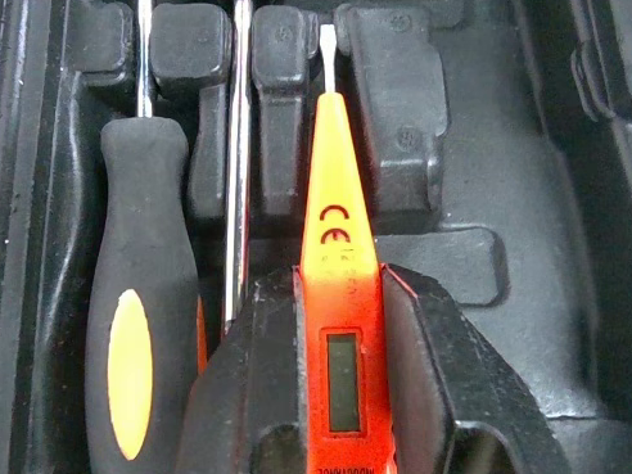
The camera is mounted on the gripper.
As seen in the photo, which lies farther from the camera: pixel 515,294 or the black-and-orange screwdriver at 139,370?
pixel 515,294
Would you say pixel 202,402 or pixel 337,344 is farther from the camera?
pixel 337,344
Quick one: depth of the slim red screwdriver at 335,334? In inches, please. Roughly is fine. Write numbers in words.
four inches
Checking: how far is pixel 59,199 from my camera right now? In inches, please. Roughly is fine. Write numbers in words.
four inches
